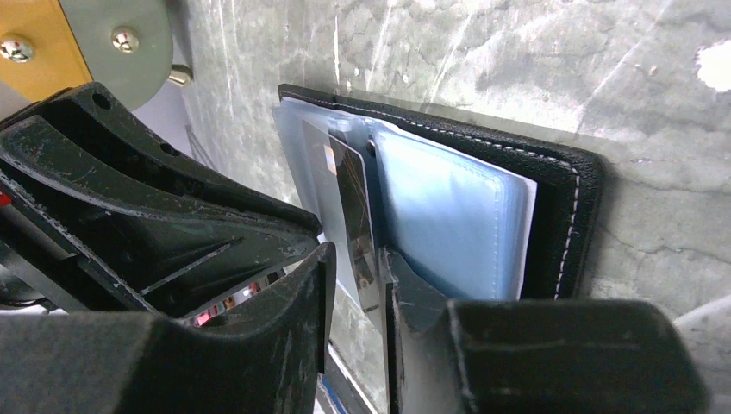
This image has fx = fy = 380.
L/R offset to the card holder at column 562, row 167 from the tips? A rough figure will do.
4 cm to the right
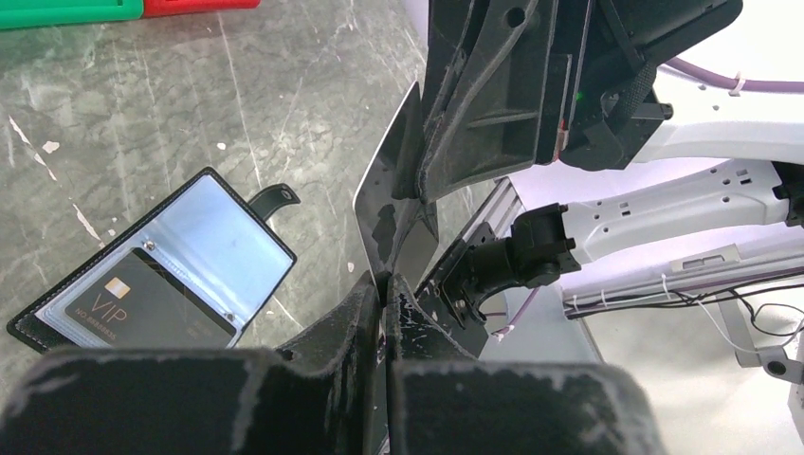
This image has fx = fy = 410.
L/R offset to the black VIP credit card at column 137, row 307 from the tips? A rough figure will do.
15 cm to the left
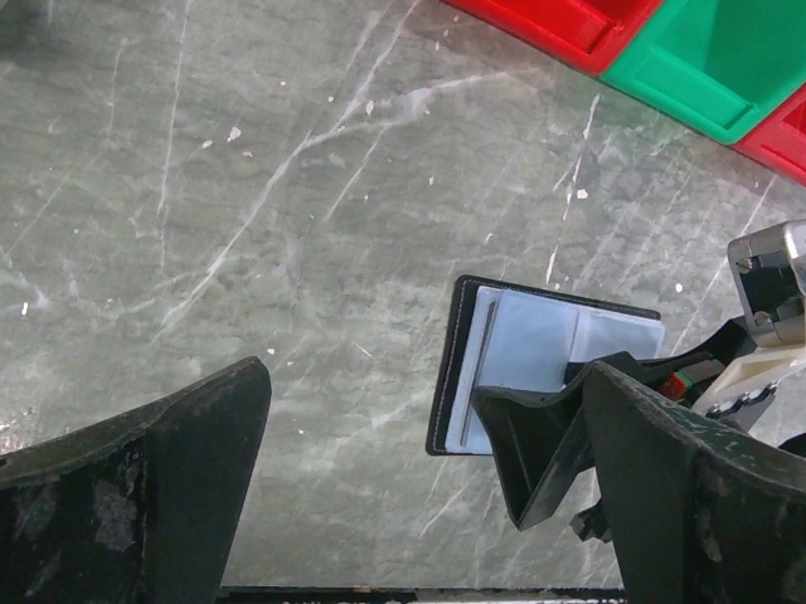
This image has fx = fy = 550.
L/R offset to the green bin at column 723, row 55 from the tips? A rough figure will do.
19 cm to the right
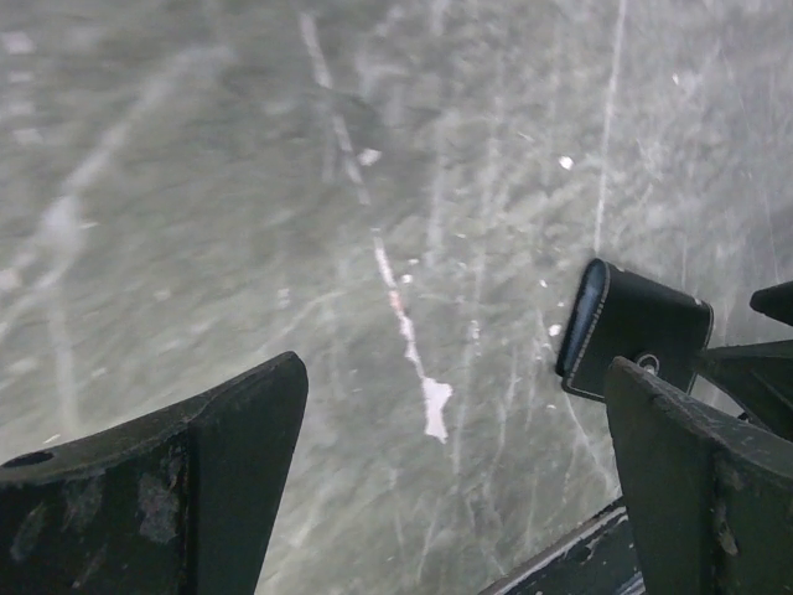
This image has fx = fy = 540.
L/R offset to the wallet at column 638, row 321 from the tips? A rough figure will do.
10 cm to the right
